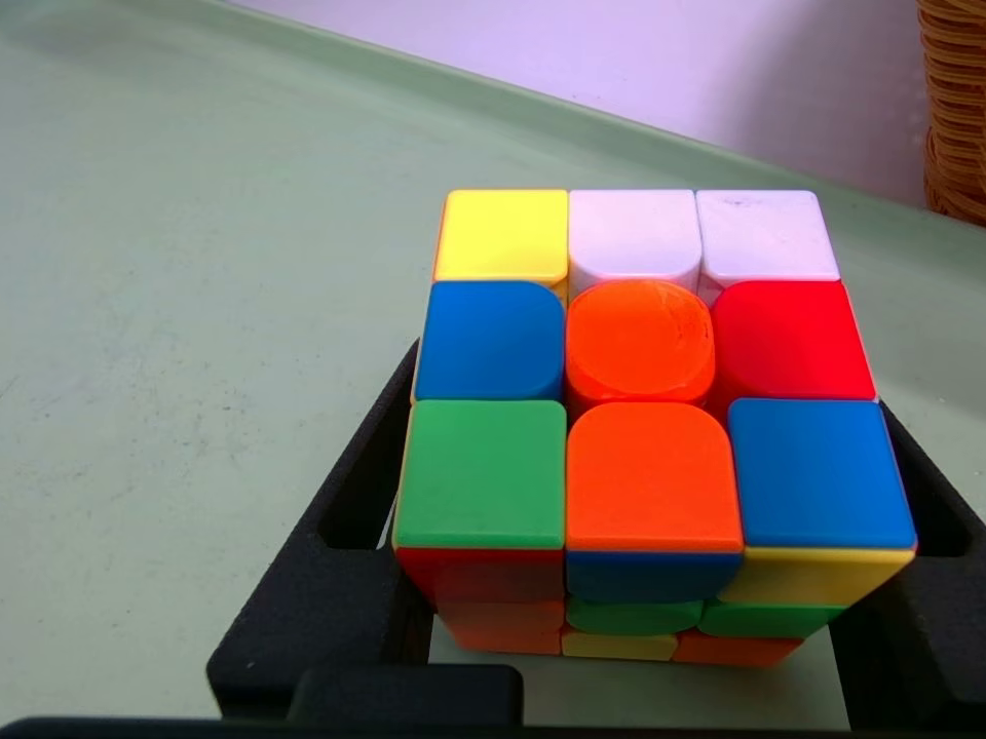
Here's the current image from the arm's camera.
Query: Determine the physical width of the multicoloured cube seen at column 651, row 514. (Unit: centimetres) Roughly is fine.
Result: Looks like 5 centimetres.
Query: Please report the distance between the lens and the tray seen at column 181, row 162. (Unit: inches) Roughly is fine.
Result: 8 inches.
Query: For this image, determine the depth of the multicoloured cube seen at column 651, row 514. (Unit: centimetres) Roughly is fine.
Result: 7 centimetres, roughly.
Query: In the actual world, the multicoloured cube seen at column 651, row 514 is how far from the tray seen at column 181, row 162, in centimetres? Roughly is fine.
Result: ~20 centimetres
